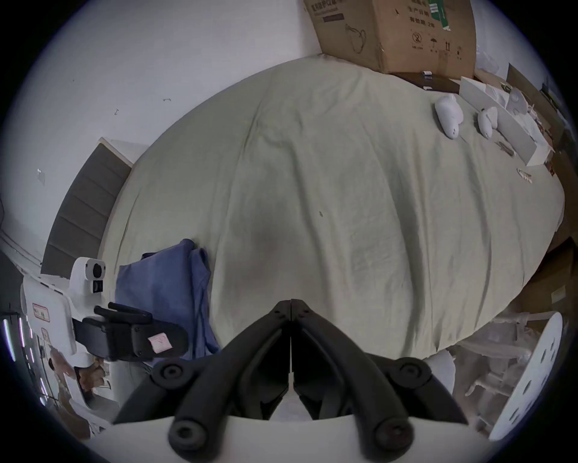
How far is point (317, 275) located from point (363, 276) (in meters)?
0.045

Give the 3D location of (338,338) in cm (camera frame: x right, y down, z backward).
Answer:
(2.2, 4.6, -6.4)

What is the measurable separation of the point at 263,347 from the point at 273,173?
21.9 cm

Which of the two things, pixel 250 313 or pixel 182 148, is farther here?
pixel 182 148

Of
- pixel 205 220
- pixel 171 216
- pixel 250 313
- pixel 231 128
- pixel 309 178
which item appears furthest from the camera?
pixel 231 128

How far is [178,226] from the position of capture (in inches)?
10.68

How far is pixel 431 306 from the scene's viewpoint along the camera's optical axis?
4.44 inches

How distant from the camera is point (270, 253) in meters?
0.189

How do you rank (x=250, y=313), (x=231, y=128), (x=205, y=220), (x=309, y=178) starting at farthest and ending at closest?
1. (x=231, y=128)
2. (x=205, y=220)
3. (x=309, y=178)
4. (x=250, y=313)

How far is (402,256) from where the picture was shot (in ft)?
0.462

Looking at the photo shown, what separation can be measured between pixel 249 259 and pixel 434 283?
20.0cm

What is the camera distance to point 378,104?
0.790 ft

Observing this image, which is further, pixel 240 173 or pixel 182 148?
pixel 182 148

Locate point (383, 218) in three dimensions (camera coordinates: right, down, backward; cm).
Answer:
(9.9, -1.4, -16.2)

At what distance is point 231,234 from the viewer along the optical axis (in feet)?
0.713

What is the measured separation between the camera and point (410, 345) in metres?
0.107

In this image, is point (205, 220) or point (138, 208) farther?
point (138, 208)

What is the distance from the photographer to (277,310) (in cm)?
9.1

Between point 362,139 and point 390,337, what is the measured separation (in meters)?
0.251

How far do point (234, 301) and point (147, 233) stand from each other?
0.312 meters

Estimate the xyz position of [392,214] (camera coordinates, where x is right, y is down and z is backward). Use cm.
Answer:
(10.9, -1.9, -16.0)

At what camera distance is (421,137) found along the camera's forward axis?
186mm

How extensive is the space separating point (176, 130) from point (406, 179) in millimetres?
940
